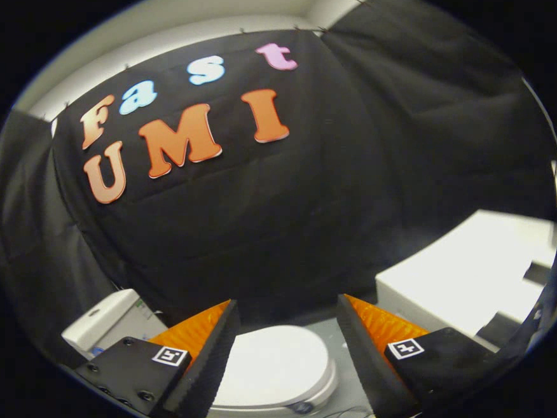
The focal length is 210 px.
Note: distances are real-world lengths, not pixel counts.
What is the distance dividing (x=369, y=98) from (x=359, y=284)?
1250mm

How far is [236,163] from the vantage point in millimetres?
979

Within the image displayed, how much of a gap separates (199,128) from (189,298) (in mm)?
1090

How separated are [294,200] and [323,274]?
1.631ft

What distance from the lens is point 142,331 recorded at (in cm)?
41.9

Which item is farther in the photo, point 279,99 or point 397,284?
point 279,99

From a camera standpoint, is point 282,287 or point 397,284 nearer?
point 397,284

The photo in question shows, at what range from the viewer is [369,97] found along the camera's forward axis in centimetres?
95.3

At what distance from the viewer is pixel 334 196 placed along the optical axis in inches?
41.10

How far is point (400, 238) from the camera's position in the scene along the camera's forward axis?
1.04 metres

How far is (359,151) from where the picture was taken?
1.01 m

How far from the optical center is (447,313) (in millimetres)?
199

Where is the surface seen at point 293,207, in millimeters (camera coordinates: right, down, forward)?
(74, -11, 1029)

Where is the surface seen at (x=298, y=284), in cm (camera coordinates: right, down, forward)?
(10.9, 47.9, 108.0)

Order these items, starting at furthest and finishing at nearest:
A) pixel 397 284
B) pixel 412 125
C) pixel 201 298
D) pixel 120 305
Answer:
pixel 201 298
pixel 412 125
pixel 120 305
pixel 397 284

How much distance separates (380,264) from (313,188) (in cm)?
64.7

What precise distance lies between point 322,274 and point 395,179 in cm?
72.7

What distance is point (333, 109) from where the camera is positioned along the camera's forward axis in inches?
39.92

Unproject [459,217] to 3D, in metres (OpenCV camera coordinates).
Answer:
(1.001, 0.035, 0.832)

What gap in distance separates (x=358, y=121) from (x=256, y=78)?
0.65 meters

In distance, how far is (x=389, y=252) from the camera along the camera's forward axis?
1058 millimetres

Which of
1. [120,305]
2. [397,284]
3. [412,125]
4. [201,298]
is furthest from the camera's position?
[201,298]

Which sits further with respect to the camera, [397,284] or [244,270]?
[244,270]
